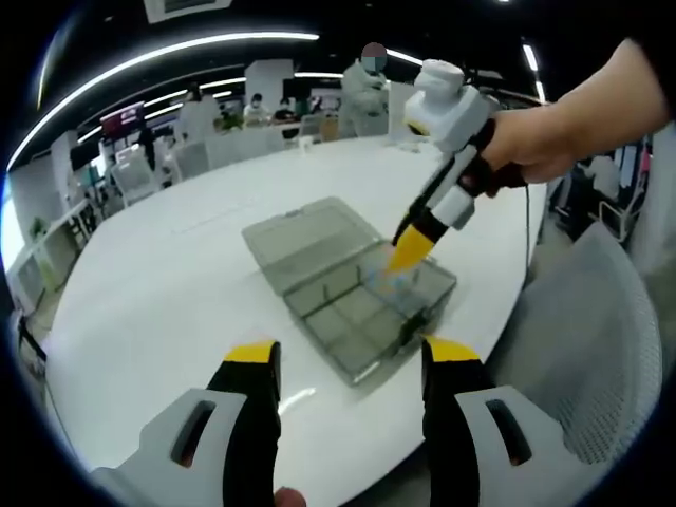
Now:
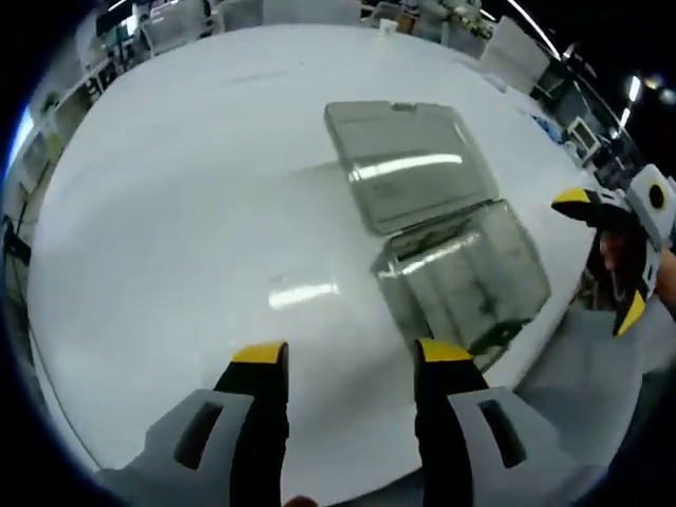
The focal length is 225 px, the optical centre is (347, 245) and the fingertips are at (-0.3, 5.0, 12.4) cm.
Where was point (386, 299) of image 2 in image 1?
[308, 341]
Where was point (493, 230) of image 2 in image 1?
[382, 263]
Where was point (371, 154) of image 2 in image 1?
[275, 250]
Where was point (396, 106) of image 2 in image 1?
[288, 214]
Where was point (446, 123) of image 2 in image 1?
[329, 208]
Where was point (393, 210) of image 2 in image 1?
[293, 278]
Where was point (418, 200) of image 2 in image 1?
[314, 267]
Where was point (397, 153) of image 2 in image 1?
[293, 243]
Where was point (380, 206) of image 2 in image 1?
[283, 281]
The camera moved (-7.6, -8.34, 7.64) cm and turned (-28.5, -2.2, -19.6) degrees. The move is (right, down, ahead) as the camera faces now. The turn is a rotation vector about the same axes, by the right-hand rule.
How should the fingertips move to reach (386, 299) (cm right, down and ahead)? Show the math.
Match in image 1: (308, 341)
Lens distortion: small
Without the rotation = (308, 341) rotated by (28.5, 2.2, 19.6) degrees = (310, 210)
Shift in y = 210 − 299 = -89 px
Pixels from centre = 210 − 245 = -35 px
Depth = (focal length × move down − pixels from centre × move ahead) ÷ shift = (225 × (-8.34) − (-35) × 7.64) ÷ (-89) = (-1876.5 − (-267.4)) ÷ (-89) = -1609.1 ÷ (-89) = 18.1 cm
Right of the camera ≈ 3.2 cm
Down from the camera ≈ 4.5 cm
Offset = (right, down, depth) − fingertips = (3.2, 4.5, 18.1) − (-0.3, 5.0, 12.4) = (3.5, -0.5, 5.7) cm
Is that point where the fingertips would close? no
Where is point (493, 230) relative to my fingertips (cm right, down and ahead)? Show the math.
Match in image 1: (382, 263)
Lens distortion: too large to triangulate
Estimated depth ≈ 21.5 cm
Right of the camera ≈ 16.5 cm
Down from the camera ≈ -1.6 cm
Offset = (right, down, depth) − fingertips = (16.5, -1.6, 21.5) − (-0.3, 5.0, 12.4) = (16.8, -6.6, 9.1) cm
Is that point where the fingertips would close? no
